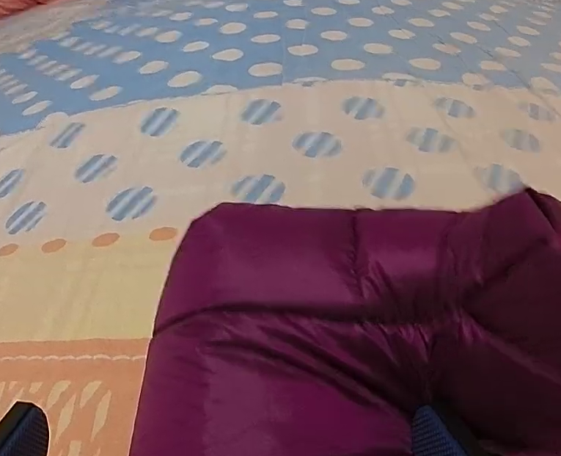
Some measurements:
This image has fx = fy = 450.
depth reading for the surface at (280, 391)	0.100 m
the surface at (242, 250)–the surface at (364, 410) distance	0.052 m
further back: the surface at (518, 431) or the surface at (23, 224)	The surface at (23, 224)
